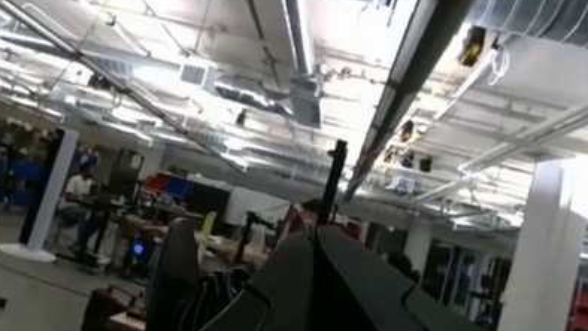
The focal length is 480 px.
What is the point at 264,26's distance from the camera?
14.823 ft

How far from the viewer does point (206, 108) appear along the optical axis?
6010mm

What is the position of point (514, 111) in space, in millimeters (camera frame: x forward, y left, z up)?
(4823, -2143, 532)

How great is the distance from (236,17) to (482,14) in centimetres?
247.1

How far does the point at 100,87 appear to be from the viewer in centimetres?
583.9

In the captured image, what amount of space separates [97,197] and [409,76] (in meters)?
4.328

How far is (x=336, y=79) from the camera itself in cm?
483.5

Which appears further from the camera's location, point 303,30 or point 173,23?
point 173,23

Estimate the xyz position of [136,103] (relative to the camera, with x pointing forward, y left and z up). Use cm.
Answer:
(590.9, 196.3, 76.9)

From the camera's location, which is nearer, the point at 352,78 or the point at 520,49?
the point at 520,49

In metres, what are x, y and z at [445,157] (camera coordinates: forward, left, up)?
(6.088, -1.866, 0.101)

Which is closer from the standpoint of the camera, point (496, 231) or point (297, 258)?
point (297, 258)

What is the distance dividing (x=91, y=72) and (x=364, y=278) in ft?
20.417

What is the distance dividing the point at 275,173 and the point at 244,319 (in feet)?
19.272

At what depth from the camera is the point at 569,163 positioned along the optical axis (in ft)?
17.372

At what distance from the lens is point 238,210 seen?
5718 mm

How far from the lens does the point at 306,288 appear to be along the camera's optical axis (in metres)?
0.075

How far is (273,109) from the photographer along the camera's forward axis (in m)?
5.800

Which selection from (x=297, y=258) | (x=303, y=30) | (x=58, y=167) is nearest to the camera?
(x=297, y=258)

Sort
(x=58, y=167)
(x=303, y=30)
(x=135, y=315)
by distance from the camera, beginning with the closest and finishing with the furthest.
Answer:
(x=135, y=315) → (x=58, y=167) → (x=303, y=30)

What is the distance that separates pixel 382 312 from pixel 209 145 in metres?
6.021

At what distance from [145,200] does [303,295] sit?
19.686 ft

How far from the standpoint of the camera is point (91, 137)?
5.893 m
